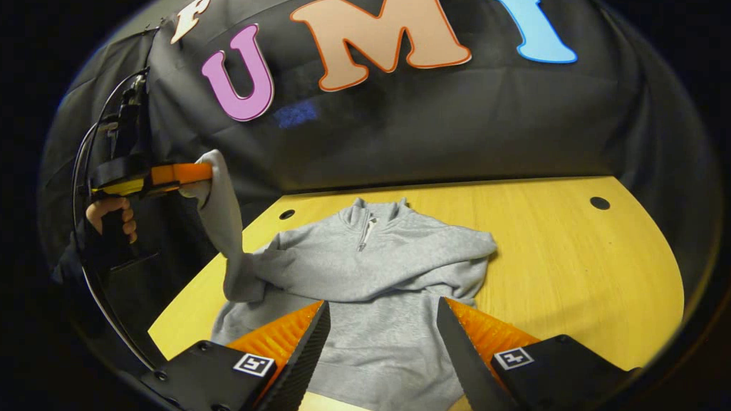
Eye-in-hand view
1. Can you tell how far the spot at (308, 175) is from the camera in centimetres?
67.7
2. Any grey zip-neck sweatshirt in view?
yep
3. Point to the black cloth wall. Write "missing" for anything that's not in the picture.
(421, 131)
4. Could you estimate how far the spot at (338, 352) is from the camera in centimetres?
22.8
